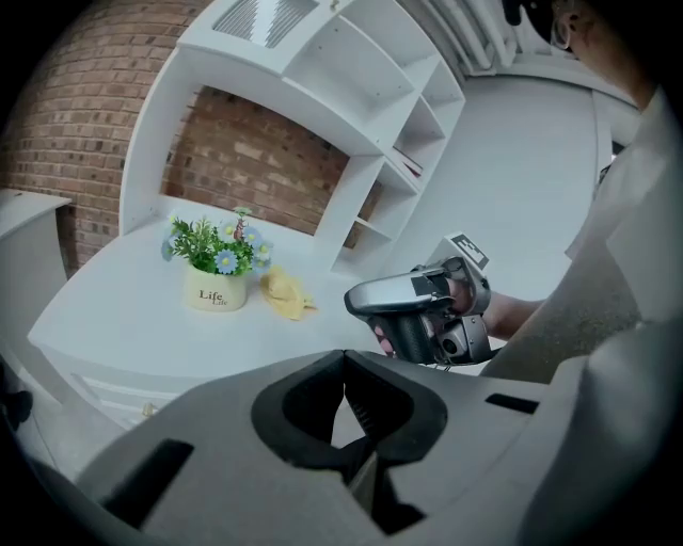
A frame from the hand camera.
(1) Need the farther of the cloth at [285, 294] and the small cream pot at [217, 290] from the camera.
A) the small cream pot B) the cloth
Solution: B)
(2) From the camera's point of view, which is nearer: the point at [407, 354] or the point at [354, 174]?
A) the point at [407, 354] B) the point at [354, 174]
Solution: A)
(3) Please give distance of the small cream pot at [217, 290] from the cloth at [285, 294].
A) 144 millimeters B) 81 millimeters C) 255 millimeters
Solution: A)
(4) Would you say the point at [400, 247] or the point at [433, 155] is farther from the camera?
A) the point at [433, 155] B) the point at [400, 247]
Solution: B)
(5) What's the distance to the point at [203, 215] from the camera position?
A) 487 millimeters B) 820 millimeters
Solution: A)
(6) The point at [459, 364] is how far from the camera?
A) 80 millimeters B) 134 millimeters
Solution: B)
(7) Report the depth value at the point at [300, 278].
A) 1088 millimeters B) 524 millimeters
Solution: B)
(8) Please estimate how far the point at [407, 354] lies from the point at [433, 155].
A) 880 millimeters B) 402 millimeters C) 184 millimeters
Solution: A)
